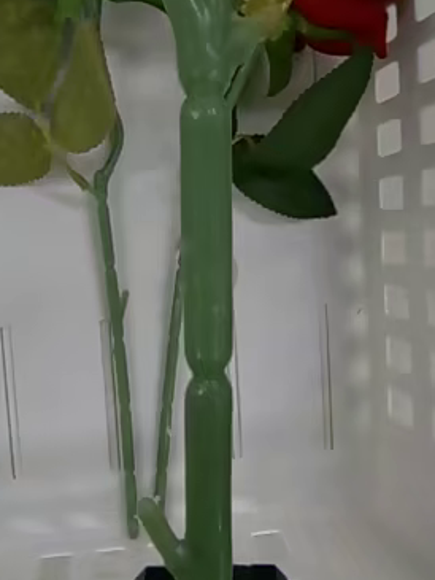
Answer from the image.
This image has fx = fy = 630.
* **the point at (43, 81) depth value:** 9.7 inches
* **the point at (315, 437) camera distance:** 12.5 inches
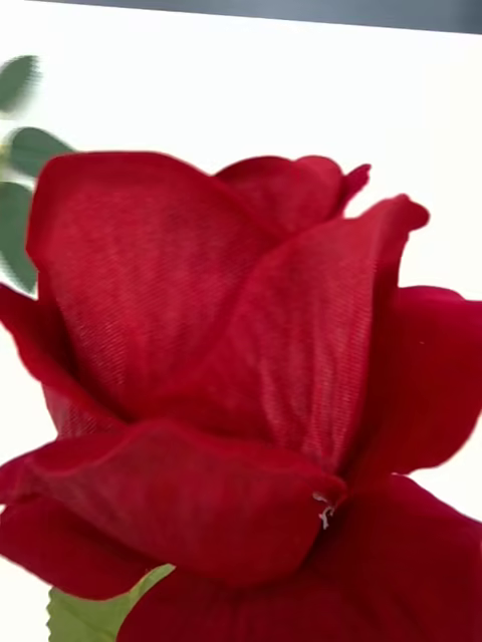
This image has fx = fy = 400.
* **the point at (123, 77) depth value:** 11.3 inches
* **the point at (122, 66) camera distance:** 11.3 inches
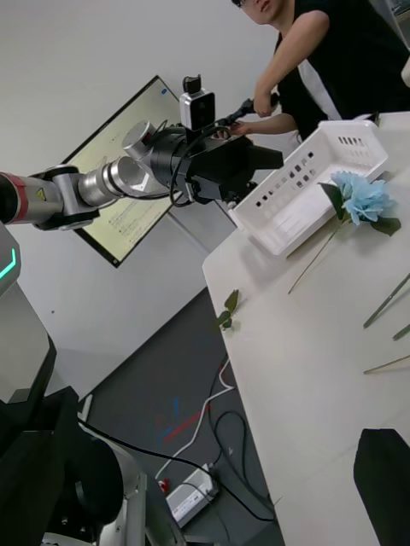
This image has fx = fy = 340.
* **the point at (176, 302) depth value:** 115.3 inches
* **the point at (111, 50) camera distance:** 83.3 inches
